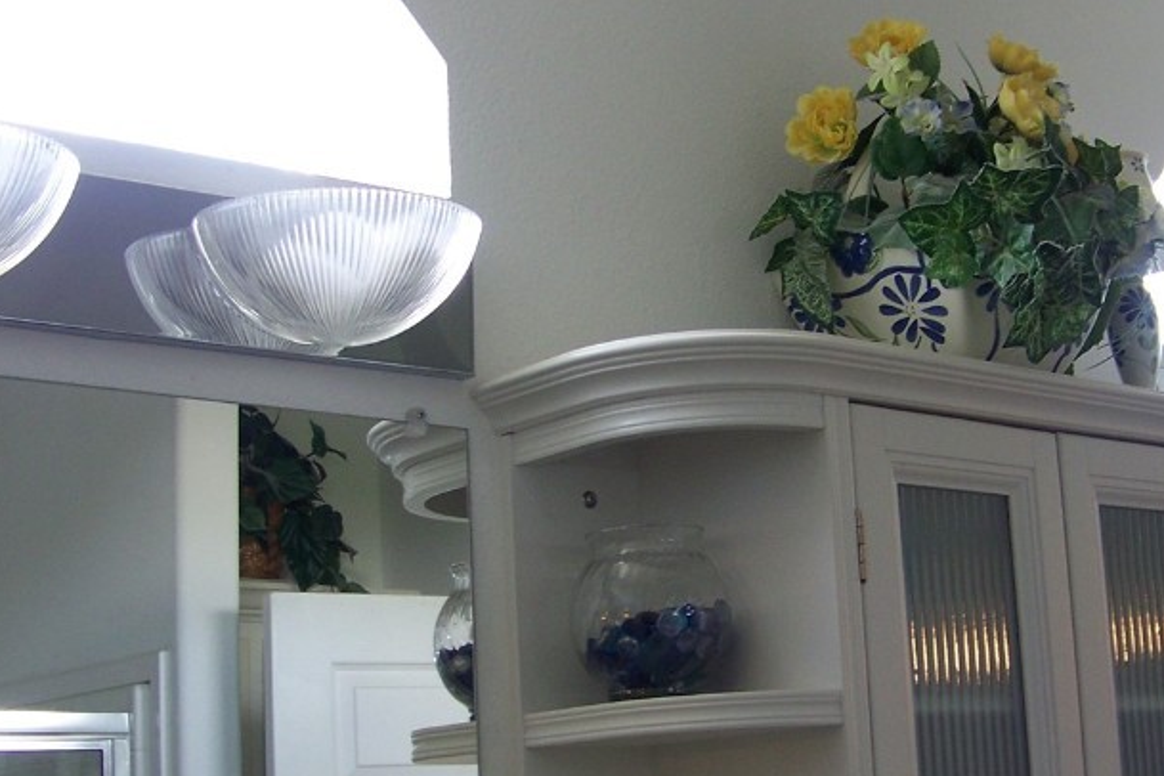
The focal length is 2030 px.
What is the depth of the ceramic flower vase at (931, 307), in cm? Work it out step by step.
Opposite edges: (835, 306), (1072, 359)
Physical size ≈ 21.5 cm
Apparent size = √((1072 - 835)² + (359 - 306)²) = 243 px
Depth = focal length × physical size / apparent size = 2030 × 21.5 / 243 = 179.6 cm
